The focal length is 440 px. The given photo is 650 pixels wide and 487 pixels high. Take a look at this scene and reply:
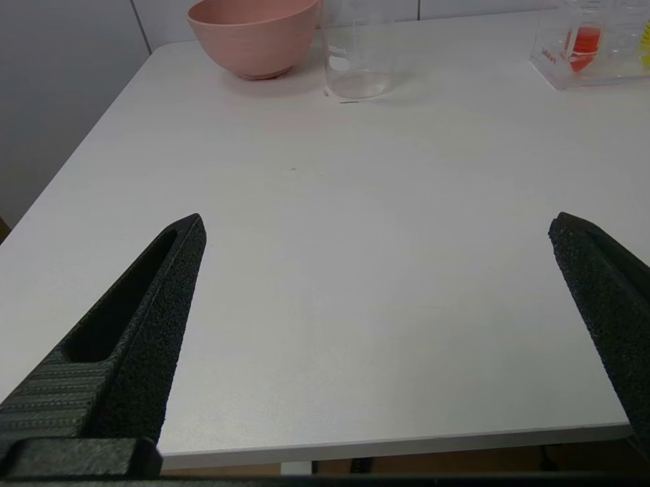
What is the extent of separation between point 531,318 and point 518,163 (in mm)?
153

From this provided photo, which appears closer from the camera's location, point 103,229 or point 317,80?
point 103,229

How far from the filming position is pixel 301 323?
26.2 cm

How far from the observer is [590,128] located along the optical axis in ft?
1.213

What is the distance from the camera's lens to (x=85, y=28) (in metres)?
0.645

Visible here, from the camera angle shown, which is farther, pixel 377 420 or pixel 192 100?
pixel 192 100

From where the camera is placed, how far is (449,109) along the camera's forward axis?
1.364ft

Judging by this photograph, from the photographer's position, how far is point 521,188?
325 millimetres

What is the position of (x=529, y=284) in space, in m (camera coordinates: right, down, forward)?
(0.125, 0.025, 0.261)

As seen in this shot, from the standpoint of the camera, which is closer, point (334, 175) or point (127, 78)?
point (334, 175)

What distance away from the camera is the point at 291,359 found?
246 millimetres

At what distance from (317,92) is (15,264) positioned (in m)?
0.317

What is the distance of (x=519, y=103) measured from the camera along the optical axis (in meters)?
0.412

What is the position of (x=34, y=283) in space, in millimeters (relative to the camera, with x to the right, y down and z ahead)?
(-204, 28, 315)

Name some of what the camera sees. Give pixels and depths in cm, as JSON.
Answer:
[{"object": "red tube", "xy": [583, 47], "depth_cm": 42.0}]

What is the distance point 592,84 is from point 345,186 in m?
0.284

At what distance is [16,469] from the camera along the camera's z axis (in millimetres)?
58

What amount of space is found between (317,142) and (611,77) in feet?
1.005
